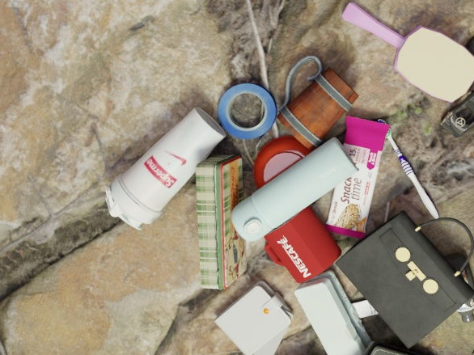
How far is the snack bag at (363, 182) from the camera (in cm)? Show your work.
Opposite edges: (367, 119), (346, 236)
Physical size ≈ 19.1 cm
Apparent size = √((367 − 346)² + (236 − 119)²) = 119 px
Focal length ≈ 740 px
Depth = focal length × physical size ÷ apparent size = 740 × 19.1 ÷ 119 = 118.8 cm
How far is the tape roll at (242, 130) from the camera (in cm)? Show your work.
Opposite edges: (217, 112), (277, 112)
Physical size ≈ 9.6 cm
Apparent size = 277 − 217 = 60 px
Depth = focal length × physical size ÷ apparent size = 740 × 9.6 ÷ 60 = 118.4 cm
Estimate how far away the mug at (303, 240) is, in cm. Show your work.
Opposite edges: (271, 259), (324, 224)
Physical size ≈ 10.3 cm
Apparent size = √((324 − 271)² + (259 − 224)²) = 64 px
Depth = focal length × physical size ÷ apparent size = 740 × 10.3 ÷ 64 = 119.1 cm
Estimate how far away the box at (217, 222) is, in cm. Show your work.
Opposite edges: (217, 155), (222, 290)
Physical size ≈ 21.6 cm
Apparent size = √((222 − 217)² + (290 − 155)²) = 135 px
Depth = focal length × physical size ÷ apparent size = 740 × 21.6 ÷ 135 = 118.4 cm
